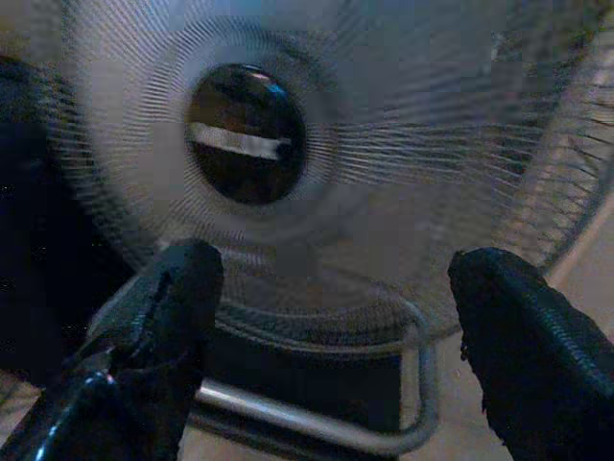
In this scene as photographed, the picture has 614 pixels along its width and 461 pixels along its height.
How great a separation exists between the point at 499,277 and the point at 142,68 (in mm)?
252

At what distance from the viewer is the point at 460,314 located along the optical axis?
95 millimetres

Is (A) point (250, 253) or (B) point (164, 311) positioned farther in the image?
(A) point (250, 253)

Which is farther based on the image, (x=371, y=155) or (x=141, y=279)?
(x=371, y=155)

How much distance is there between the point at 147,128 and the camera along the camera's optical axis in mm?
269

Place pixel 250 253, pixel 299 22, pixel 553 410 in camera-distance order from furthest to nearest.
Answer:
pixel 250 253 > pixel 299 22 > pixel 553 410

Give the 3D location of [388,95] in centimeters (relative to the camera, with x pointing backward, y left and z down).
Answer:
(-20.4, -4.2, -6.8)

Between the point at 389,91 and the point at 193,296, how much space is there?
164mm

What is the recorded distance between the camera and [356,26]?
192 mm

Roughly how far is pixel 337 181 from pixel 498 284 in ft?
0.517

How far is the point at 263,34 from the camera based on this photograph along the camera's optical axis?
212 millimetres

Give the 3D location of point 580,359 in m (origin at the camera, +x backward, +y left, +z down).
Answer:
(-0.061, -0.043, 0.021)

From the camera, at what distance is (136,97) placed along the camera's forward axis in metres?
0.263

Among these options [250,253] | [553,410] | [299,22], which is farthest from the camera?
[250,253]

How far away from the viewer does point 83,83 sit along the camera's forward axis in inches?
11.25

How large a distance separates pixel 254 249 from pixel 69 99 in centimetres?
19.1

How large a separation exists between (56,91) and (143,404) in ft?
1.093

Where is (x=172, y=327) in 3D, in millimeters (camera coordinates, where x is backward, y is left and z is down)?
(-69, 24, 18)

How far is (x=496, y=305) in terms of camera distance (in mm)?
79

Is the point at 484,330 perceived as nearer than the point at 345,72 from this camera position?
Yes

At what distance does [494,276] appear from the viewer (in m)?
0.082

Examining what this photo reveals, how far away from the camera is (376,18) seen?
0.187m

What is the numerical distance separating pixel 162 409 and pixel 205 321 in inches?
0.85
